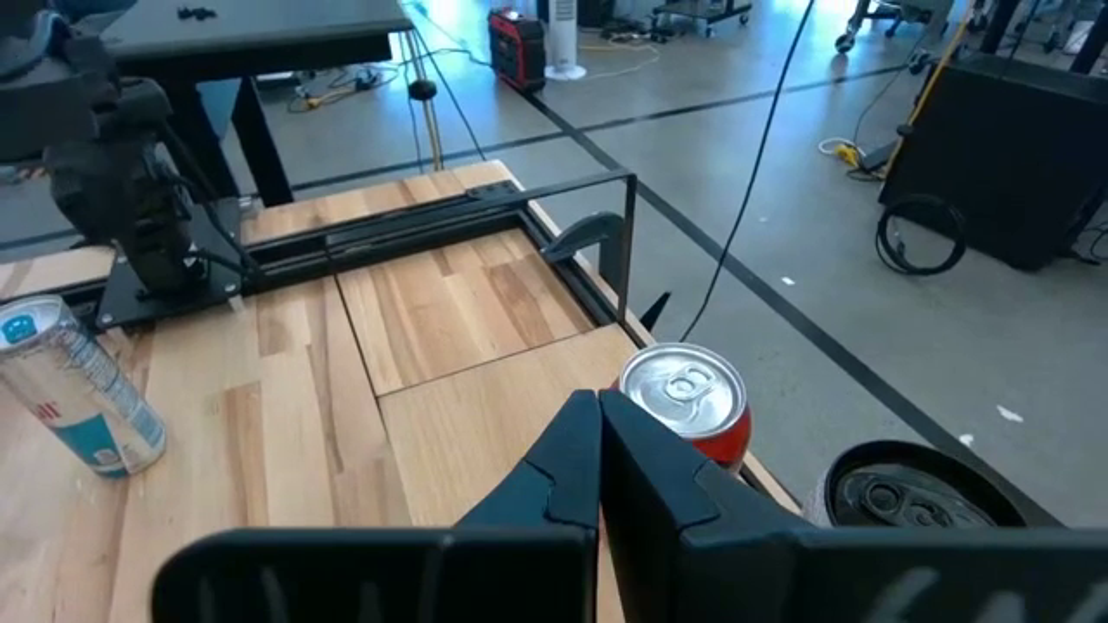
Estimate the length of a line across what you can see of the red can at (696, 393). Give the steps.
Physical size ~ 6.0 cm
Opposite edges: (638, 352), (751, 433)
Apparent size = sqrt((751 - 638)**2 + (433 - 352)**2) = 139 px
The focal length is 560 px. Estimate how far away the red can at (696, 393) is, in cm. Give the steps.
Depth = focal length * physical size / apparent size = 560 * 6.0 / 139 = 24.2 cm
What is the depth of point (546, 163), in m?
2.725
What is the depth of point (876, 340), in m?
1.713
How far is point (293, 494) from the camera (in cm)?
40.0
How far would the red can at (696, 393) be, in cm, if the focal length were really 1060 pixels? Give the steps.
Depth = focal length * physical size / apparent size = 1060 * 6.0 / 139 = 45.8 cm
